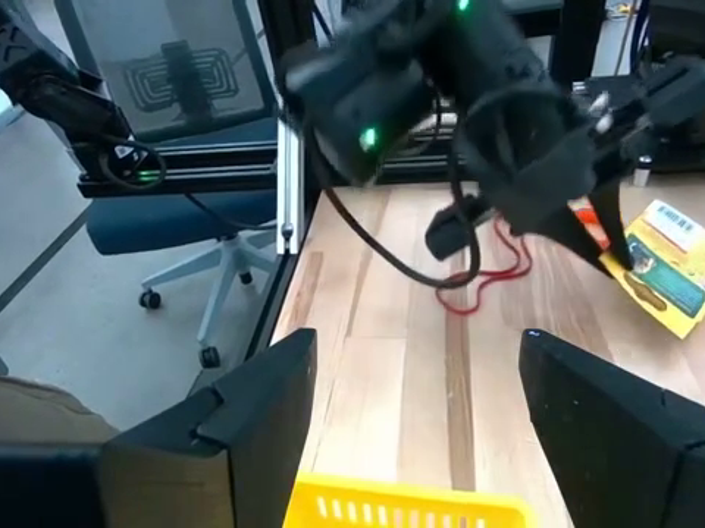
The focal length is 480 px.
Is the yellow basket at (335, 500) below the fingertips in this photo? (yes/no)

Yes.

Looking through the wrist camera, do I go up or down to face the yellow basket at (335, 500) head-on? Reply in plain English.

It has to go down to point at the yellow basket.

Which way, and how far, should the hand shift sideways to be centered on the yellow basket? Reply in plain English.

Estimate: 27 millimeters to the left.

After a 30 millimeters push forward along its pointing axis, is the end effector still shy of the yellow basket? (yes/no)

Yes.

